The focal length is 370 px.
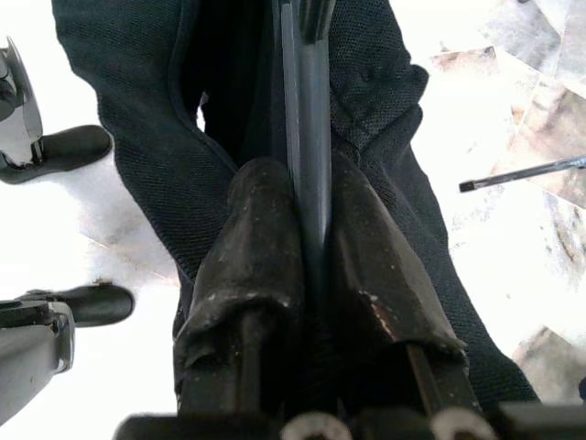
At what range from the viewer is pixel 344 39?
0.363ft

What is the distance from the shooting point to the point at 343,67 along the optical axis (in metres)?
0.112

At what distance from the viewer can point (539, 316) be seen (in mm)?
915

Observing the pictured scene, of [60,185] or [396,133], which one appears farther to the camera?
[60,185]

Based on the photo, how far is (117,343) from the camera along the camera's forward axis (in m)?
0.646

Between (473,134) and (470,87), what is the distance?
121 millimetres

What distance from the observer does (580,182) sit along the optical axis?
0.989 metres

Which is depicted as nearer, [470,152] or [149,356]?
[149,356]

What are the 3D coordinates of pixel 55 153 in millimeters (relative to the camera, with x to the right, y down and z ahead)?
(-398, -104, 617)

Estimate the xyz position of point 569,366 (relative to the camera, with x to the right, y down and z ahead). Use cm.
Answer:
(69.2, 37.7, 92.0)

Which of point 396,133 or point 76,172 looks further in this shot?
point 76,172

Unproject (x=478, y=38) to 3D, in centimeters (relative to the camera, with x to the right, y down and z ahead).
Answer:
(48.1, -45.6, 95.0)

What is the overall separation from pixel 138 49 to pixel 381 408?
13.5cm

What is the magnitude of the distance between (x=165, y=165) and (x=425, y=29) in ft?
3.238

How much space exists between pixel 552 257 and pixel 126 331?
1.010m

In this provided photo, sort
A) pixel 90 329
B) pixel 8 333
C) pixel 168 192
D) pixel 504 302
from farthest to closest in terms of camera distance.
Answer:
pixel 504 302
pixel 90 329
pixel 8 333
pixel 168 192

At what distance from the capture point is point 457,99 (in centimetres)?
91.6

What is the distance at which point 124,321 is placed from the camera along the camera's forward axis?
0.651 metres

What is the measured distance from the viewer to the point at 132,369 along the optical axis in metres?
0.650

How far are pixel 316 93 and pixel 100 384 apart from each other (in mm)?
730

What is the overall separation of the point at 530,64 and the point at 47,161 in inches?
45.50

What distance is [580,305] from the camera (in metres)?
0.949

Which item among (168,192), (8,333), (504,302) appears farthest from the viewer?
(504,302)
